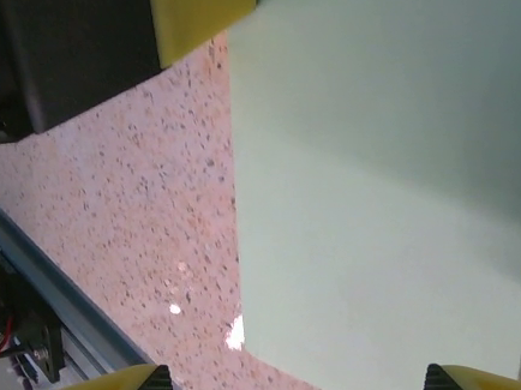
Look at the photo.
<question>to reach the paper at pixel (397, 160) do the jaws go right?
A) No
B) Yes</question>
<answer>B</answer>
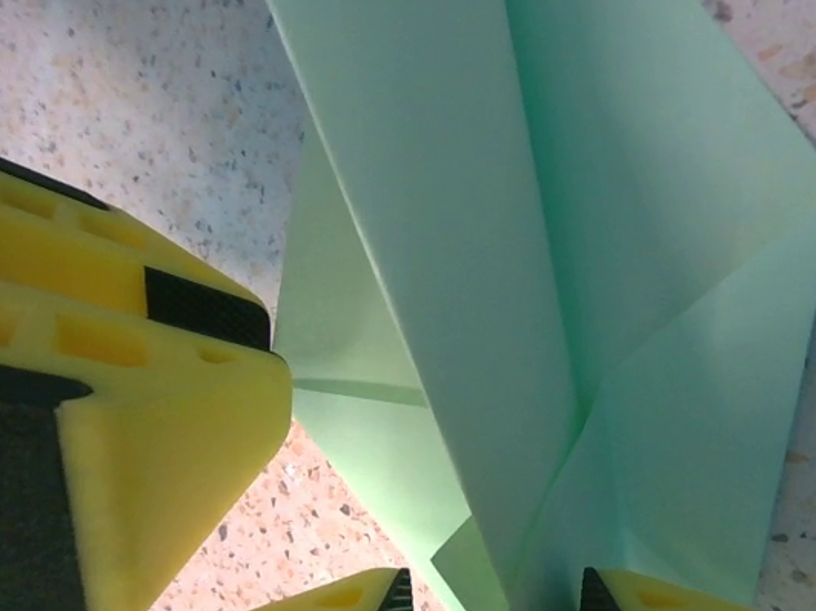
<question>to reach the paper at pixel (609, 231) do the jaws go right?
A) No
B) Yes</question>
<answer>B</answer>
